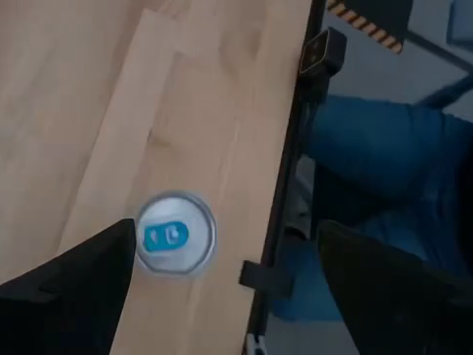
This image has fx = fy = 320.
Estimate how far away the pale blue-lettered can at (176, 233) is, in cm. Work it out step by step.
Physical span ≈ 8.4 cm
Opposite edges: (176, 191), (176, 275)
Span in the image = 275 − 191 = 84 px
Distance = focal length × physical span / span in the image = 320 × 8.4 / 84 = 32.0 cm
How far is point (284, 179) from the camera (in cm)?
37.0
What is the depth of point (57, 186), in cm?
29.5
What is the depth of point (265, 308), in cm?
34.0
